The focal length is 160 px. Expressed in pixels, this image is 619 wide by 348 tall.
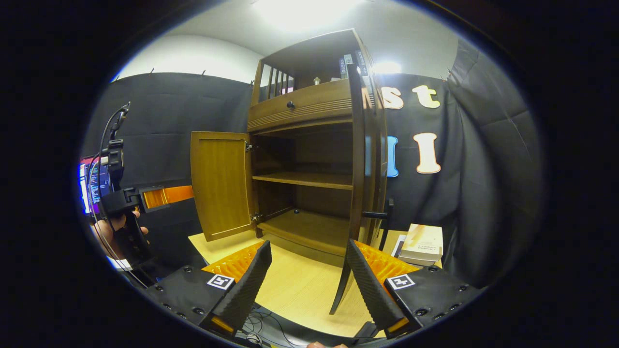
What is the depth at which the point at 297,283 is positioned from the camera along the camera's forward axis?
419 mm

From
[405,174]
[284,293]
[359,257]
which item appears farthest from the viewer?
[405,174]

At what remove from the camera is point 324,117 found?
45.3 centimetres

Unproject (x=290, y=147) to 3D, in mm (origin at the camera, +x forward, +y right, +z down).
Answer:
(914, -118, -210)

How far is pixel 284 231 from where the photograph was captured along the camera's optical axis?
2.221 feet

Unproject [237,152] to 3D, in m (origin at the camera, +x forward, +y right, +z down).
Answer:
(0.621, -0.324, -0.129)

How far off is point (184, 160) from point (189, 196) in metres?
0.824

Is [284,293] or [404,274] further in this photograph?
[284,293]

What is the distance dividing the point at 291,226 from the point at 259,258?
65.1cm

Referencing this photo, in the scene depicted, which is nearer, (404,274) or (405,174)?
(404,274)

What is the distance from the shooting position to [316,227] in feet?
2.353

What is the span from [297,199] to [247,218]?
0.384m

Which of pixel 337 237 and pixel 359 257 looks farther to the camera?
pixel 337 237

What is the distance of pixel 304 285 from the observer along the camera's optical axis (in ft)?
1.338

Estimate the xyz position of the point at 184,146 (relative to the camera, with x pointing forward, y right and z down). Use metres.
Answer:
(0.993, -1.108, -0.314)

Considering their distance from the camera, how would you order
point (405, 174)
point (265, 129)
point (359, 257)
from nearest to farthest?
point (359, 257)
point (265, 129)
point (405, 174)

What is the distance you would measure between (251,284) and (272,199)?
782 millimetres

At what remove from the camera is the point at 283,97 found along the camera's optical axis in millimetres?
536

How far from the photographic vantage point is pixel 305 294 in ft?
1.195

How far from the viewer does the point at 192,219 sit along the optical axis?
43.05 inches

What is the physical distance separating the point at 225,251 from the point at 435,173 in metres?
1.267

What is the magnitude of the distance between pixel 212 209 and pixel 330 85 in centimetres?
70.2

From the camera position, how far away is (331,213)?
89.1 cm
